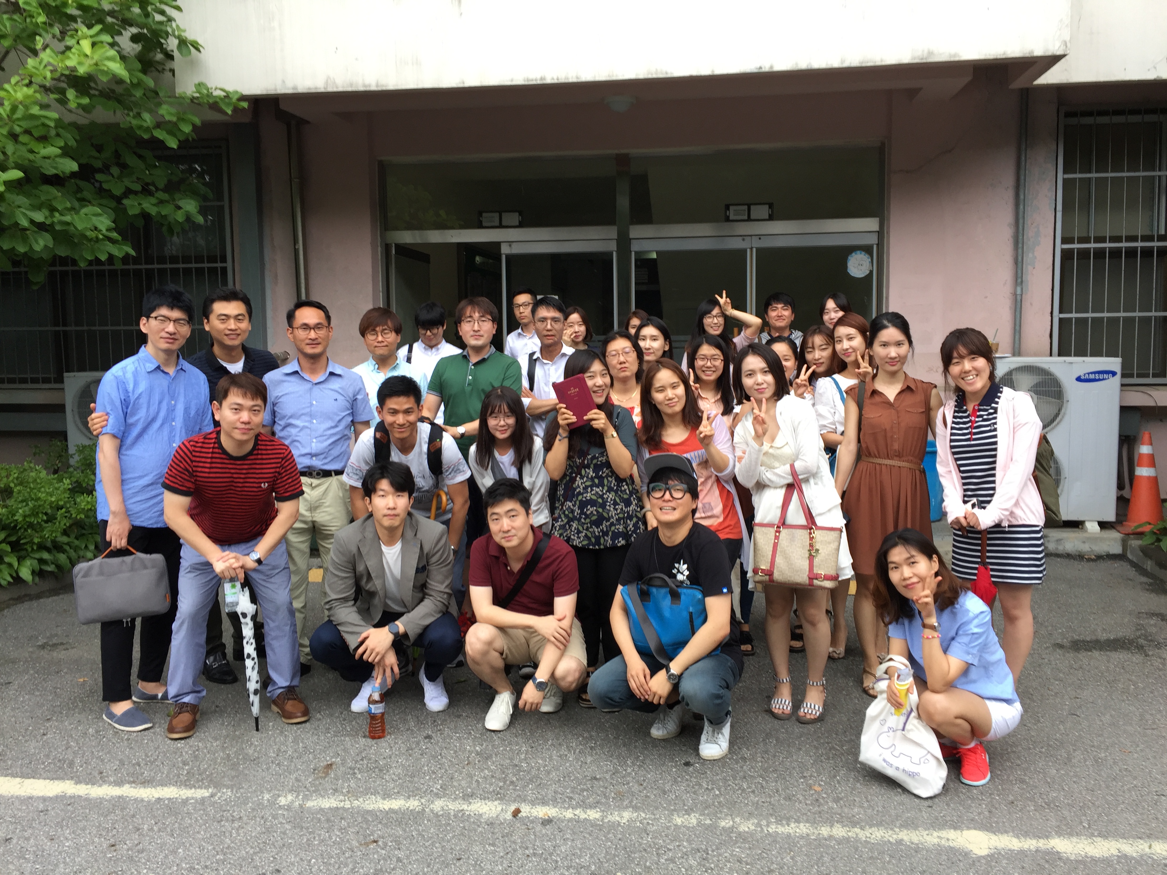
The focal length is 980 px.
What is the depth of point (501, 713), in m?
4.044
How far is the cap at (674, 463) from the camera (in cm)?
360.0
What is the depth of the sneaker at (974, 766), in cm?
340.0
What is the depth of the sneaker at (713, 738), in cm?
368.3
